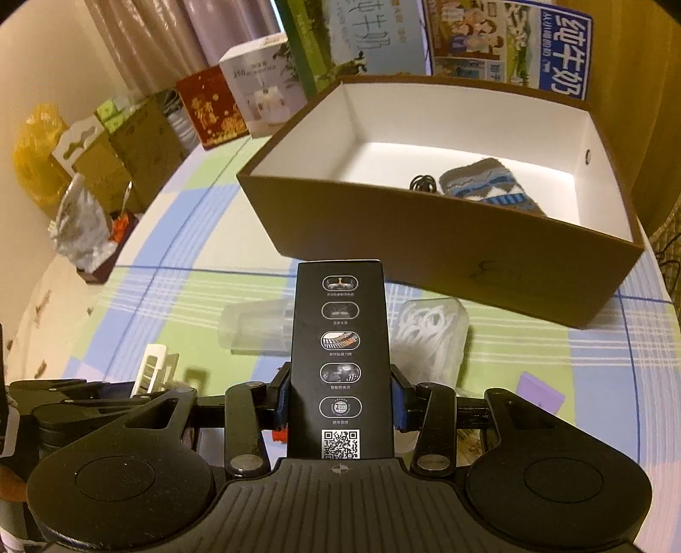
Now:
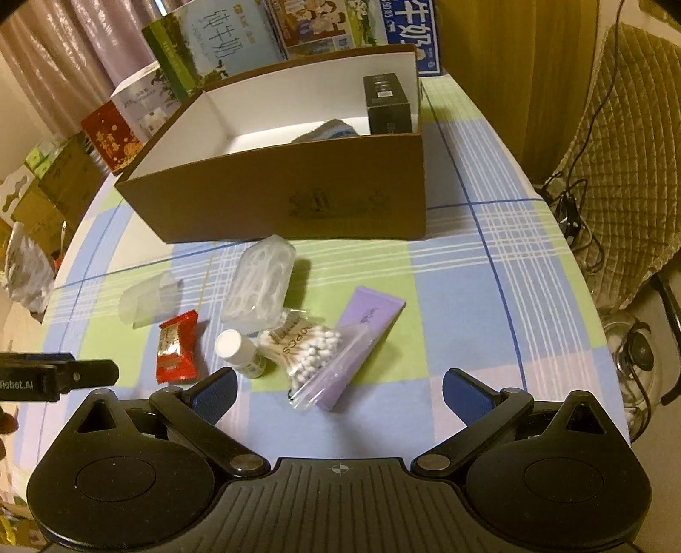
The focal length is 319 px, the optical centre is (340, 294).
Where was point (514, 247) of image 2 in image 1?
[650, 352]
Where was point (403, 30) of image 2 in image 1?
[557, 73]
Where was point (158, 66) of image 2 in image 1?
[284, 40]
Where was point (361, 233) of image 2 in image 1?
[529, 310]
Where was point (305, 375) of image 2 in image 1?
hidden
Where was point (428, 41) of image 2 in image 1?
[577, 91]
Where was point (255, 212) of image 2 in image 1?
[425, 260]
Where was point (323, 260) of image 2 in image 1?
[484, 331]
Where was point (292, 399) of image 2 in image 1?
hidden
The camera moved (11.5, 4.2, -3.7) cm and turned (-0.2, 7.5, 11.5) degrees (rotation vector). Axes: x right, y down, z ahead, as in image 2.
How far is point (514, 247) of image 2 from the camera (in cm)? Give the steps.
In image 1: (650, 352)
Lens distortion: too large to triangulate
Estimated depth: about 27.0 cm
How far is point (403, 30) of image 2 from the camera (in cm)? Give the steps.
In image 1: (557, 73)
Lens distortion: too large to triangulate
Estimated depth: about 39.7 cm
